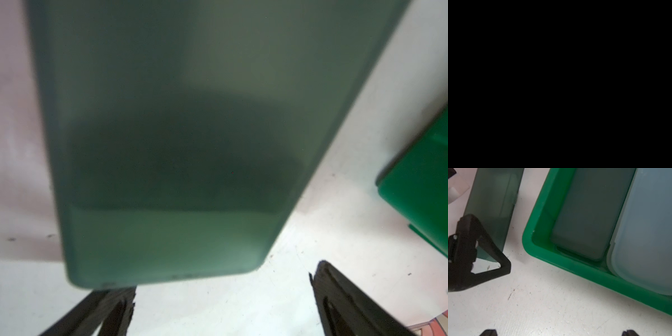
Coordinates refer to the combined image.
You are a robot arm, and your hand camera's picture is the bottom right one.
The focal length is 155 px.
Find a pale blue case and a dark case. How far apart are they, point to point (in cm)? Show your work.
Pale blue case: at (666, 209), depth ≈ 16.8 cm
Dark case: at (595, 193), depth ≈ 19.1 cm
Difference in the image plane ≈ 7.7 cm
Depth difference = 19.1 - 16.8 = 2.3 cm
Distance = √(difference in the image plane² + depth difference²) = √(7.7² + 2.3²) = 8.0 cm
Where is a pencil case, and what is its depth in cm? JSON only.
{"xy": [496, 185], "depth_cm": 24.3}
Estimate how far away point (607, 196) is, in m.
0.188
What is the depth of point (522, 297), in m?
0.217
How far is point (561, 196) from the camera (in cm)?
19.4
